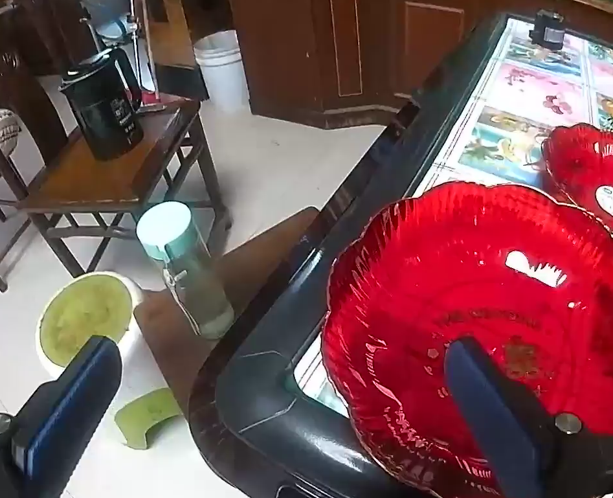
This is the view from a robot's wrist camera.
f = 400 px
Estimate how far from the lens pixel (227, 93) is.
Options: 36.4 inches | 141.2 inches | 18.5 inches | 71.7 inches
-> 71.7 inches
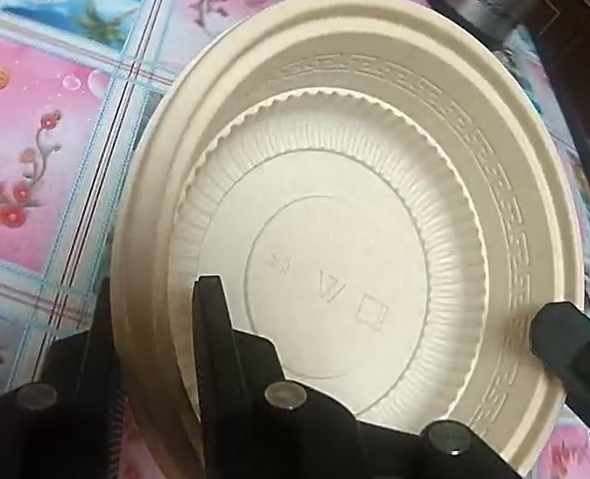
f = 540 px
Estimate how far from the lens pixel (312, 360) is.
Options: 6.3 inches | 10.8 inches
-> 6.3 inches
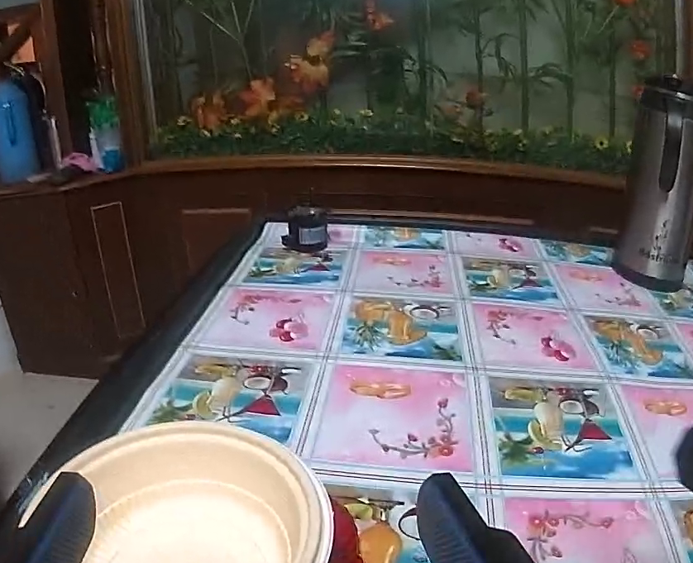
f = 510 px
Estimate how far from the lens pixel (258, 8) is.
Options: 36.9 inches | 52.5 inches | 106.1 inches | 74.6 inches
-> 52.5 inches
